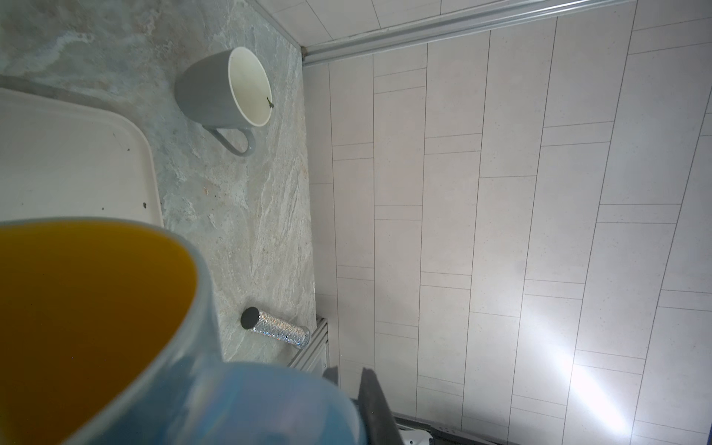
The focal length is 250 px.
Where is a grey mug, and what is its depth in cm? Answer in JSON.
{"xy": [223, 92], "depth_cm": 28.3}
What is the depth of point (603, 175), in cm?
54.6
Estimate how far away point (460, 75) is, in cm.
58.7
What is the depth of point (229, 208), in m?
0.416
